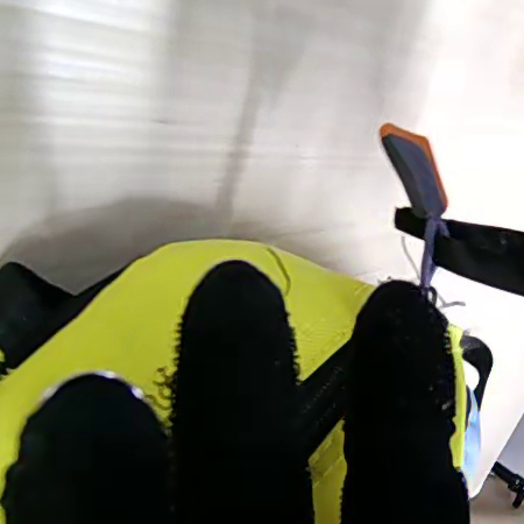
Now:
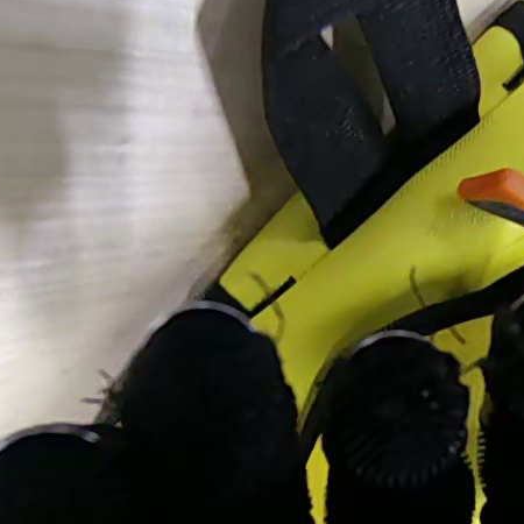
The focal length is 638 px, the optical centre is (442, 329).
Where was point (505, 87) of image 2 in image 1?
out of view
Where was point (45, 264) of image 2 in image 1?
out of view
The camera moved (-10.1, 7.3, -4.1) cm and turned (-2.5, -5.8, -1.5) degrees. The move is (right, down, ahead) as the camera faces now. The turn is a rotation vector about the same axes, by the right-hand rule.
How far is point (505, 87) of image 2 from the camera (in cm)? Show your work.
In image 1: out of view, so can't triangulate
Depth by eye ≈ 17.7 cm
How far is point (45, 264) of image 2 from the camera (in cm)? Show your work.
In image 1: out of view, so can't triangulate
Depth by eye ≈ 12.1 cm
